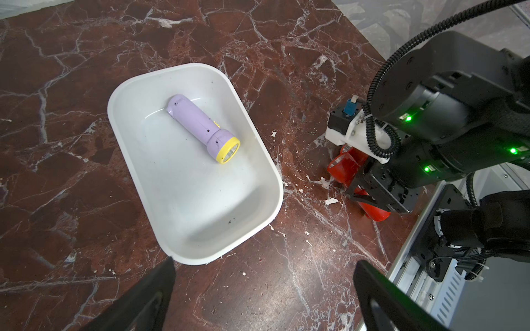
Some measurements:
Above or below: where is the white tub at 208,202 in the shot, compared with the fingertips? Above.
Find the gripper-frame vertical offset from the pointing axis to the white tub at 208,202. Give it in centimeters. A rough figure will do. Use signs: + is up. -9
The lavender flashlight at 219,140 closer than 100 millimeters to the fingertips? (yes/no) No.
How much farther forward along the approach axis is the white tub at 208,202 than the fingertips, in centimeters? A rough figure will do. 17
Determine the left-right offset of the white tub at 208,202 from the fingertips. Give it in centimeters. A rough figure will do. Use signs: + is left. 9
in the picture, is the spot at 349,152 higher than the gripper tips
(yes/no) Yes.
